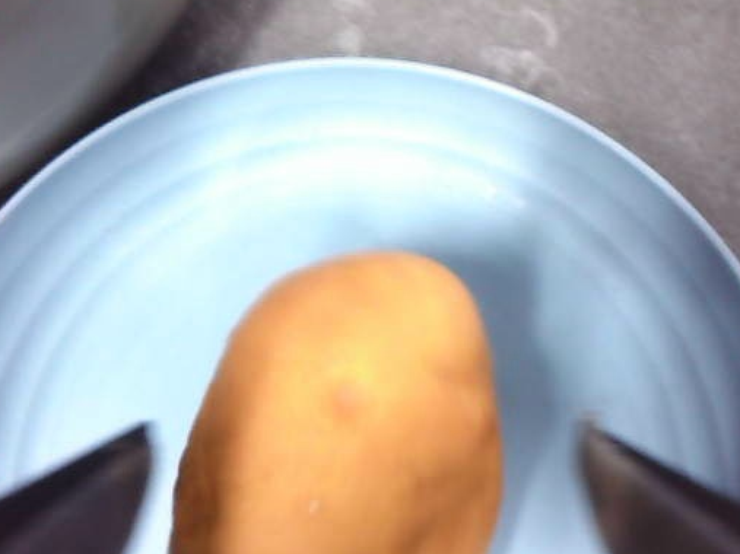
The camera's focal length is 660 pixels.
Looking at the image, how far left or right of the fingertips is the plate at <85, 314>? Left by 0.073 m
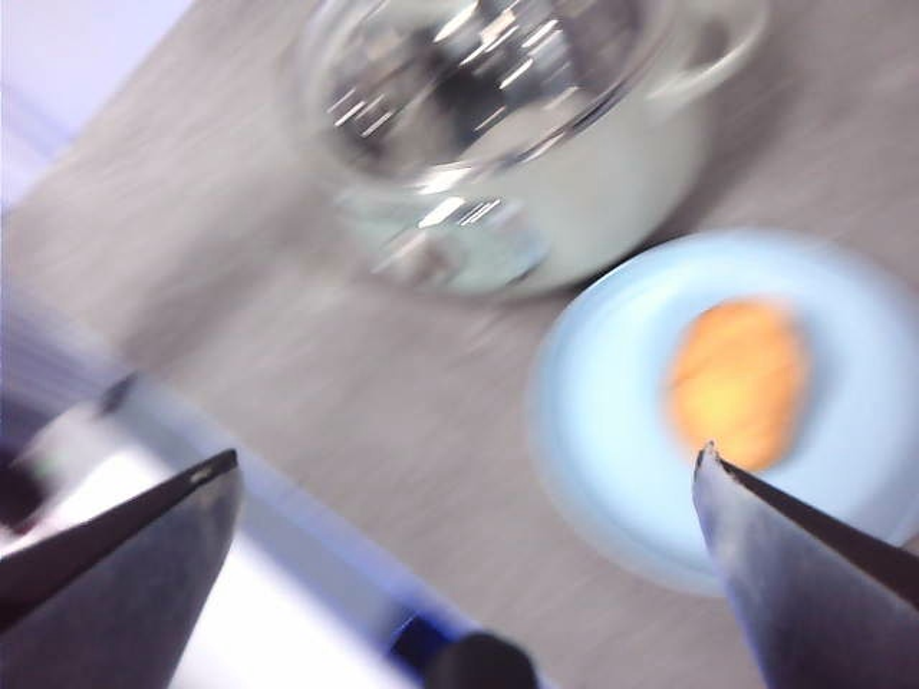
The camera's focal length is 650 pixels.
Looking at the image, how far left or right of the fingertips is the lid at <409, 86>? Left by 0.044 m
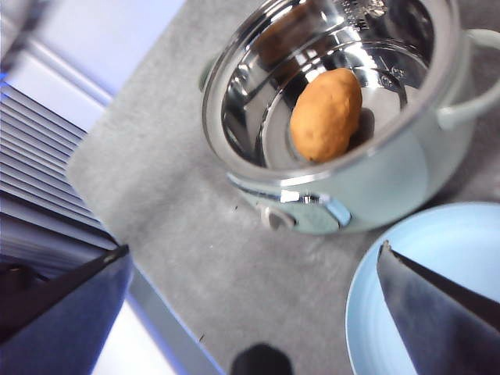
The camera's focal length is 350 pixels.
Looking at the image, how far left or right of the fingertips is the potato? Right by 0.063 m
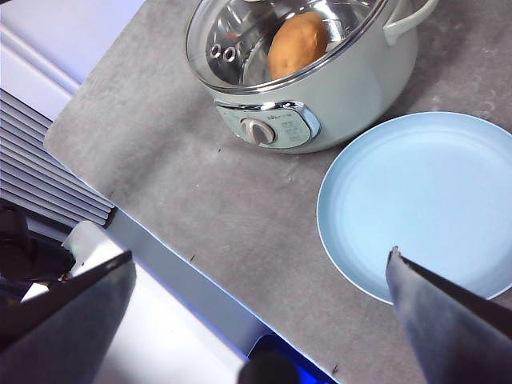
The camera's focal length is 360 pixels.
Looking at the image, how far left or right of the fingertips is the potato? Right by 0.041 m
